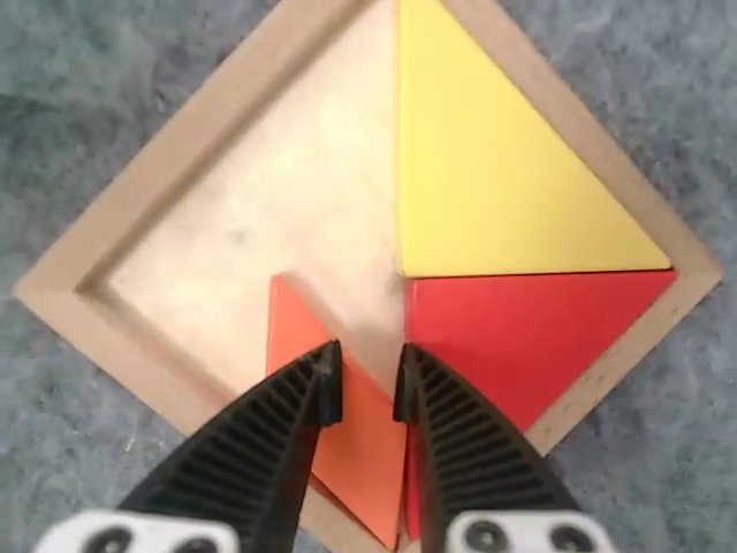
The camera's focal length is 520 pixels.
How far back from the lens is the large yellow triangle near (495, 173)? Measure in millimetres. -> The large yellow triangle near (495, 173) has a depth from the camera of 126 millimetres.
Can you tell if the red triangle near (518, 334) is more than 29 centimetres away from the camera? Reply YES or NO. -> NO.
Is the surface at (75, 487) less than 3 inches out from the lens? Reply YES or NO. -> NO.
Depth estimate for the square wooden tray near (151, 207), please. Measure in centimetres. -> The z-distance from the camera to the square wooden tray near (151, 207) is 12.1 centimetres.
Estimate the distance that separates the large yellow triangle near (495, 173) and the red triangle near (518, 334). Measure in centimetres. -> A straight line from the large yellow triangle near (495, 173) to the red triangle near (518, 334) would be 4.0 centimetres long.
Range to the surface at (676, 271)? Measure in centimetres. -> The z-distance from the camera to the surface at (676, 271) is 13.4 centimetres.
